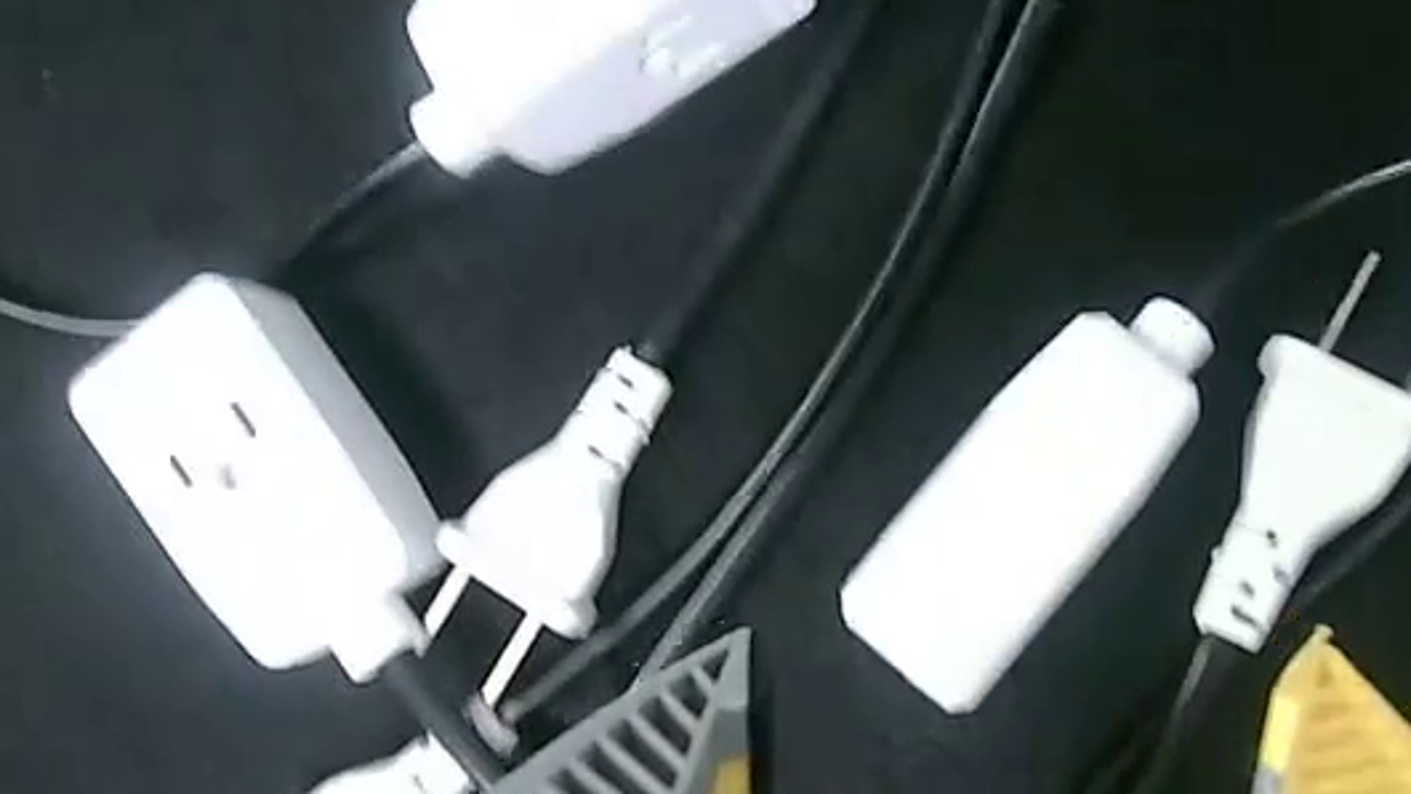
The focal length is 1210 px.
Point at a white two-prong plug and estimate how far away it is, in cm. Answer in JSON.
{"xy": [1335, 430], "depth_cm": 15.3}
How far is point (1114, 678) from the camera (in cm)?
16.8
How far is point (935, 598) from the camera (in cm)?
15.2
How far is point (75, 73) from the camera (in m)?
0.186
